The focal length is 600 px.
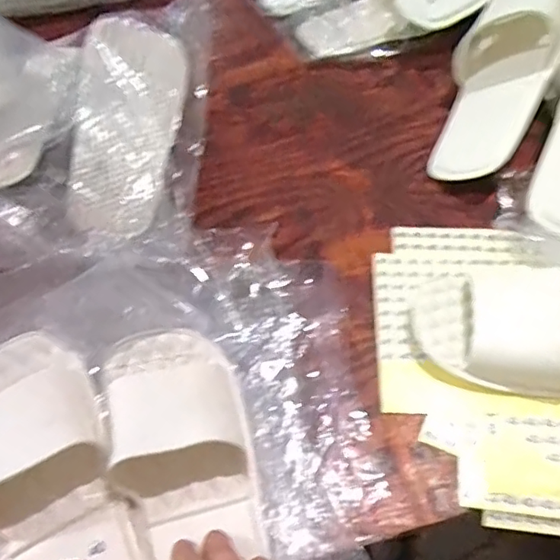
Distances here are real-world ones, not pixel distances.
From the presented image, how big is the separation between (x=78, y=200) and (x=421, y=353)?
34.1 cm

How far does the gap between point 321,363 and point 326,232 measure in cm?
14.2

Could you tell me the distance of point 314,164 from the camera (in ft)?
2.103

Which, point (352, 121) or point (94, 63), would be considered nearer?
point (94, 63)

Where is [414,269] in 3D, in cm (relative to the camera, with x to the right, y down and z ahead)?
(12.3, -0.9, 54.8)

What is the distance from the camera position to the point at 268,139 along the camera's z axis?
660 millimetres

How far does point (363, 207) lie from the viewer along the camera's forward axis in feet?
1.951

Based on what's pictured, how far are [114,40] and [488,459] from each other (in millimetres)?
523

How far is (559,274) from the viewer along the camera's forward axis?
1.559 ft

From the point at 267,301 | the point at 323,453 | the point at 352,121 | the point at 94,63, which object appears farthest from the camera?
the point at 352,121

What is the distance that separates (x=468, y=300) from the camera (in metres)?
0.494

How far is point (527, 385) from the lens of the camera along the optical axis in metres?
0.457

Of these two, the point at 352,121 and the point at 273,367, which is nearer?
the point at 273,367

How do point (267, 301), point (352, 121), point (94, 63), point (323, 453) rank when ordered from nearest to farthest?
point (323, 453) → point (267, 301) → point (94, 63) → point (352, 121)

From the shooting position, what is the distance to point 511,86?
61.1 cm

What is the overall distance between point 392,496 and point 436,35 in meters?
0.537

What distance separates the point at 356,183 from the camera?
61.7 centimetres

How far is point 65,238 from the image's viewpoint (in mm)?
552

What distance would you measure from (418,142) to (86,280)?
369mm

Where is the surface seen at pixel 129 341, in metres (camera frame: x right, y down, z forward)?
(-0.118, 0.049, 0.478)

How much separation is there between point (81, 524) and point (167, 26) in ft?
1.618

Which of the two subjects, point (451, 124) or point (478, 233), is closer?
point (478, 233)

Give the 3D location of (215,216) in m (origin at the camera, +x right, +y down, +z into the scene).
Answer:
(-0.061, -0.060, 0.588)
